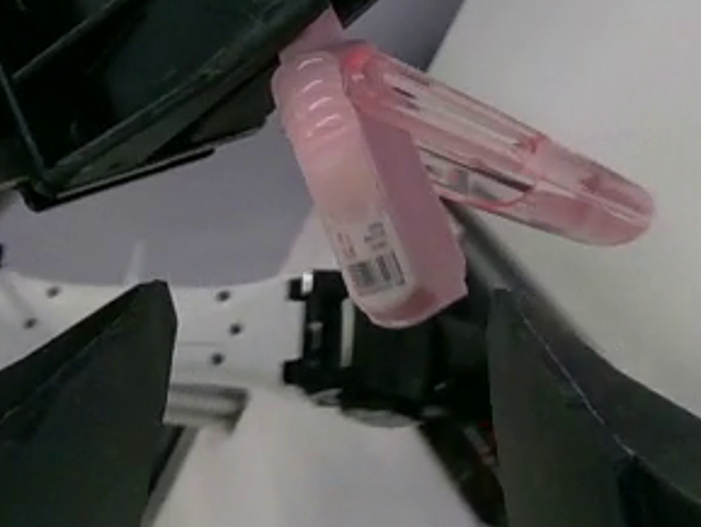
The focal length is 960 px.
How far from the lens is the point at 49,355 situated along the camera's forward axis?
4.41 inches

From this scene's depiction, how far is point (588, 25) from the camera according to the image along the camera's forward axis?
61.9 centimetres

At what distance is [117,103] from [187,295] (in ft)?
1.156

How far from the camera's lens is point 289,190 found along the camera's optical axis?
84.5cm

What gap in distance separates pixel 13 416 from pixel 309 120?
0.253ft

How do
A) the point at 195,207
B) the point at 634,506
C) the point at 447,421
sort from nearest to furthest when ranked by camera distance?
the point at 634,506
the point at 447,421
the point at 195,207

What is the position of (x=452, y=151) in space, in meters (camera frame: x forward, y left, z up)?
(0.170, -0.018, 0.020)

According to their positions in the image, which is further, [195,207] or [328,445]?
[195,207]

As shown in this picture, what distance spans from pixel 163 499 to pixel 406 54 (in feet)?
1.756

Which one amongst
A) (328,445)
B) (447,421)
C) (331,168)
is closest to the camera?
(331,168)

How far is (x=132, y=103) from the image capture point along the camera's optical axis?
0.188 m

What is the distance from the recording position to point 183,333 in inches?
20.84

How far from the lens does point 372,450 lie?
721 mm

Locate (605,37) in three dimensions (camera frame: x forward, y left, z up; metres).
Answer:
(0.602, -0.164, 0.146)

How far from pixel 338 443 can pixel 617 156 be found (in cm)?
32.8

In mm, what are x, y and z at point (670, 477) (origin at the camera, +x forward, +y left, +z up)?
(77, -25, -17)

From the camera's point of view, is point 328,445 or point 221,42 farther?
point 328,445

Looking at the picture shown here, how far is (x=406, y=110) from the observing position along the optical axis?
6.26 inches

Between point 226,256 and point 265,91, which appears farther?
point 226,256

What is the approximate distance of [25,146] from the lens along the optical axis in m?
0.198

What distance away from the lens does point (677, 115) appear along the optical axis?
0.540 metres

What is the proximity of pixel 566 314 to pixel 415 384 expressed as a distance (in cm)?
11.7

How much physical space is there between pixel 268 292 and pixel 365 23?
32.8 cm
